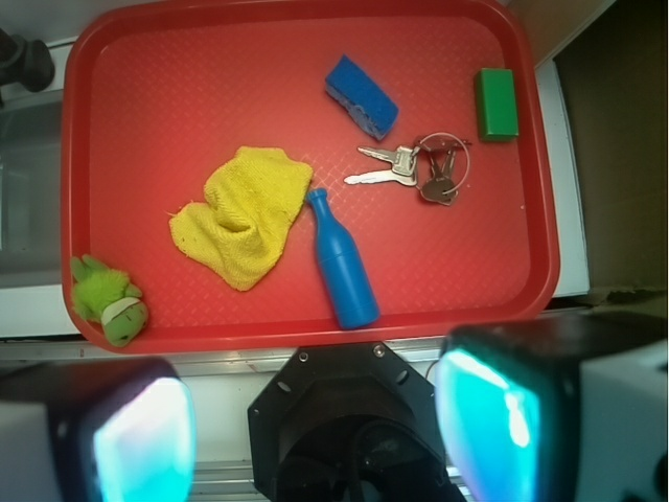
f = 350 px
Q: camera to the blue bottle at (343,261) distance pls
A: The blue bottle at (343,261) has a depth from the camera of 25.3 cm.
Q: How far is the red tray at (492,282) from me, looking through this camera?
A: The depth at the red tray at (492,282) is 28.7 cm.
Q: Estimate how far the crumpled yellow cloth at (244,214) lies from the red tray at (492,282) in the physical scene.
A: distance from the red tray at (492,282) to the crumpled yellow cloth at (244,214) is roughly 21.1 cm
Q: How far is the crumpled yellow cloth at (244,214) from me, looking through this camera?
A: Looking through the camera, the crumpled yellow cloth at (244,214) is about 23.8 cm away.
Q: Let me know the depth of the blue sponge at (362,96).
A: From the viewpoint of this photo, the blue sponge at (362,96) is 27.1 cm away.
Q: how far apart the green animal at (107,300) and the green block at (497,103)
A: The green block at (497,103) lies at a distance from the green animal at (107,300) of about 35.4 cm.
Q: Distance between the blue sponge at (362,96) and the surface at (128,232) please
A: The actual distance between the blue sponge at (362,96) and the surface at (128,232) is close to 22.0 cm.
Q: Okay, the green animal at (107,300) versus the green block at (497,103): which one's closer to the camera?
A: Between the green animal at (107,300) and the green block at (497,103), the one that comes first in depth is the green animal.
